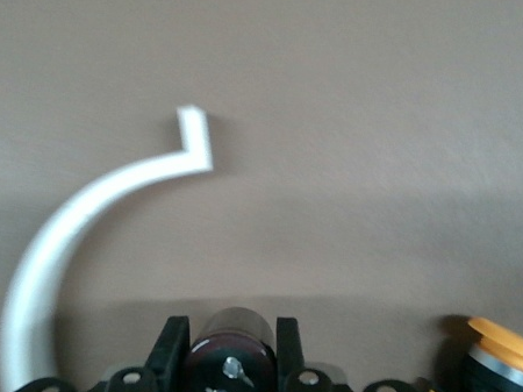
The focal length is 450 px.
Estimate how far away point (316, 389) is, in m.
0.114
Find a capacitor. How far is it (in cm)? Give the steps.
Pixel: (228, 370)
Edges: (180, 371), (276, 371)
Span in the image = 276 − 180 = 96 px
Actual span ≈ 2.7 cm
Depth = focal length × actual span ÷ span in the image = 450 × 2.7 ÷ 96 = 12.7 cm
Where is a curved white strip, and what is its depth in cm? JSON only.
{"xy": [24, 350], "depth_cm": 17.4}
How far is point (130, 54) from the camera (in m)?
0.201
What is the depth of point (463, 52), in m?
0.216
